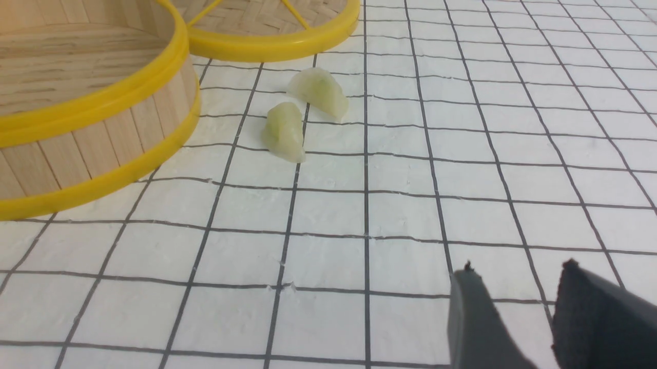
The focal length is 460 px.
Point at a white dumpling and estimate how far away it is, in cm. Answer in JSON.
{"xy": [313, 87], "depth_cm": 37.8}
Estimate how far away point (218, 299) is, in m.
0.248
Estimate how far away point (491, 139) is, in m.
0.365
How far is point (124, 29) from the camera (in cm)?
40.9
